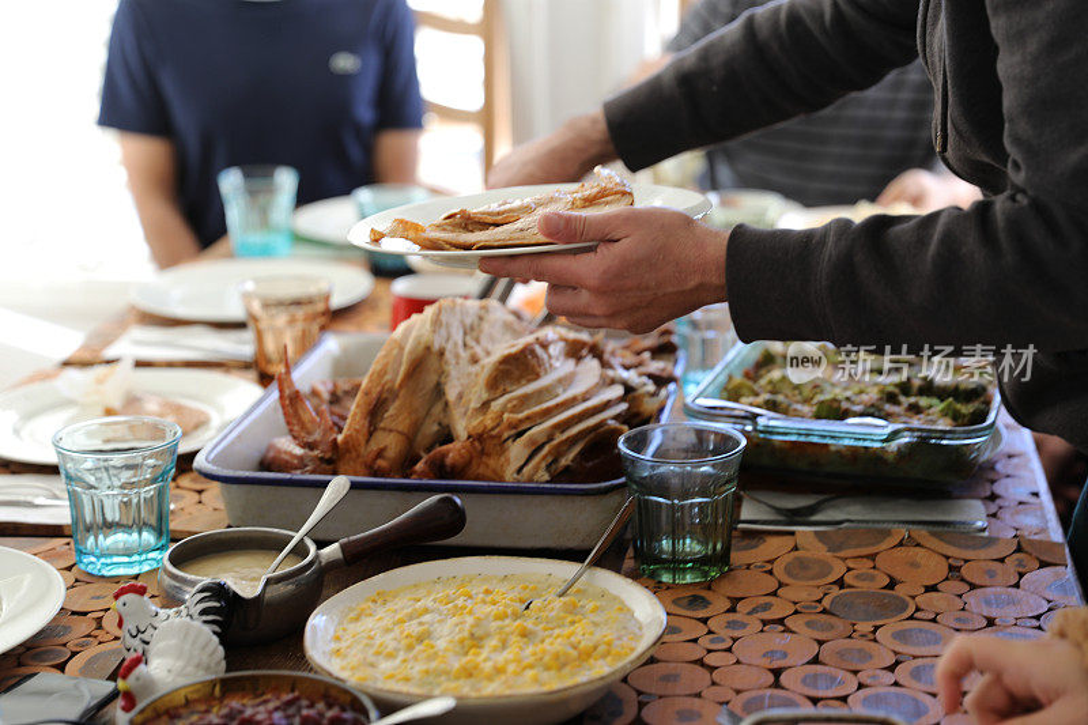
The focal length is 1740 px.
Would you mind estimating how wide the clear water glass at pixel column 119, row 491 is? In centimetres, please. Leave out the unit. -> 7
So how far away from us is the carved turkey at pixel column 476, row 401 in this picture? In centimetres, please. Leave out the unit. -> 133
Report the depth value at the white serving bowl at pixel column 491, row 703. In centimetres, please. Leave out the unit. -> 104
What's the distance to the clear water glass at pixel column 119, row 491 from the camera position? In centimetres, please. Leave out the unit. -> 127
closer to camera: the glass baking dish at pixel column 842, row 437 or the creamed corn at pixel column 484, row 637? -> creamed corn
Need the white serving bowl at pixel column 491, row 703's length. In centimetres, please. Leave out the unit. -> 22
